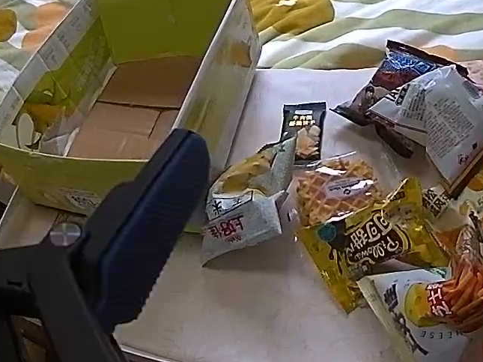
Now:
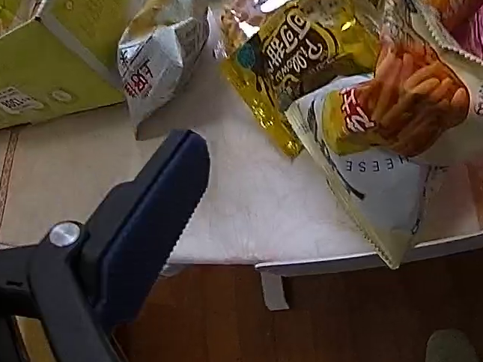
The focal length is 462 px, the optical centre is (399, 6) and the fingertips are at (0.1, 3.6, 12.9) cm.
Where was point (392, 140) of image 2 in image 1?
[459, 323]
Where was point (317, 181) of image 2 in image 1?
[367, 332]
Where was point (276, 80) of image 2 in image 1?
[354, 258]
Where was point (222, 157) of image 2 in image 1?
[287, 303]
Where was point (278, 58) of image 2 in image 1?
[360, 243]
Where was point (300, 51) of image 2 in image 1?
[381, 243]
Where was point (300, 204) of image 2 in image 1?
[351, 348]
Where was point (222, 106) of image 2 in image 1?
[289, 261]
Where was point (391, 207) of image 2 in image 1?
out of view
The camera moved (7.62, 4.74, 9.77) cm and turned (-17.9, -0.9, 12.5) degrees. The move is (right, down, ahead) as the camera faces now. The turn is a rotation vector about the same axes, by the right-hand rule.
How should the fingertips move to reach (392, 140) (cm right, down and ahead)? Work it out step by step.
Same point in image 1: (459, 323)
Lens distortion: too large to triangulate
Depth ~ 18.6 cm
Right of the camera ~ -0.3 cm
Down from the camera ~ 5.6 cm
Offset = (right, down, depth) - fingertips = (-0.3, 5.6, 18.6) - (0.1, 3.6, 12.9) = (-0.4, 2.0, 5.7) cm
Between the fingers? no
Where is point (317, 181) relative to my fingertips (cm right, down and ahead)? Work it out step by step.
Same point in image 1: (367, 332)
Lens distortion: too large to triangulate
Depth ~ 27.0 cm
Right of the camera ~ -5.1 cm
Down from the camera ~ 10.9 cm
Offset = (right, down, depth) - fingertips = (-5.1, 10.9, 27.0) - (0.1, 3.6, 12.9) = (-5.2, 7.3, 14.1) cm
Between the fingers? no
